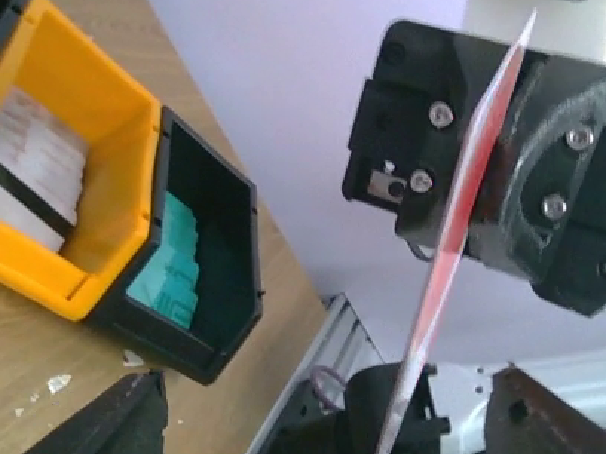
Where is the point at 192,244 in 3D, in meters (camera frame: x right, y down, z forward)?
(-0.097, 0.015, 0.517)

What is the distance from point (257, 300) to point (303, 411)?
0.619ft

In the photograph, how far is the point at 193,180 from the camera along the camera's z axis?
1.669 ft

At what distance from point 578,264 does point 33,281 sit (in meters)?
0.28

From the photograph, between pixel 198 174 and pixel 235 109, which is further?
pixel 235 109

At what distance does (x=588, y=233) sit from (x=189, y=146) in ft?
1.17

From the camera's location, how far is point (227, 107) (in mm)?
757

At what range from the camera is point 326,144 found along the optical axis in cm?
73.4

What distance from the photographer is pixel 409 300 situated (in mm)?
769

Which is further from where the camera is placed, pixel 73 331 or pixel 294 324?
pixel 294 324

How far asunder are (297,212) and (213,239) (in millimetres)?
265

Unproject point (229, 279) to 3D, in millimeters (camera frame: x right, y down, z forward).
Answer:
(-60, 43, 480)

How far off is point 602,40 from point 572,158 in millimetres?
42

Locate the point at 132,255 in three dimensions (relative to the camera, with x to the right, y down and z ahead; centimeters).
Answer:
(-10.6, 1.8, 36.7)

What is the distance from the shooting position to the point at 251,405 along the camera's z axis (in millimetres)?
528

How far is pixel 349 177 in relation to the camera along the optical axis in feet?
0.69

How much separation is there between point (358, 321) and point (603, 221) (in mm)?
636

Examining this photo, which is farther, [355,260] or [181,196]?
[355,260]

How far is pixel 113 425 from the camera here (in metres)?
0.08

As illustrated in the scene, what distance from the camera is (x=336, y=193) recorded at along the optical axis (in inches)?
29.40

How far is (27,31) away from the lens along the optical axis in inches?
13.88

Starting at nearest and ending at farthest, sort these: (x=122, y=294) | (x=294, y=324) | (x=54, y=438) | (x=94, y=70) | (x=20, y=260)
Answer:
(x=54, y=438) < (x=20, y=260) < (x=122, y=294) < (x=94, y=70) < (x=294, y=324)

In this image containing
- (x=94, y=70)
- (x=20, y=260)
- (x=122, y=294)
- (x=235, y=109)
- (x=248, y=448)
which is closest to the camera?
(x=20, y=260)
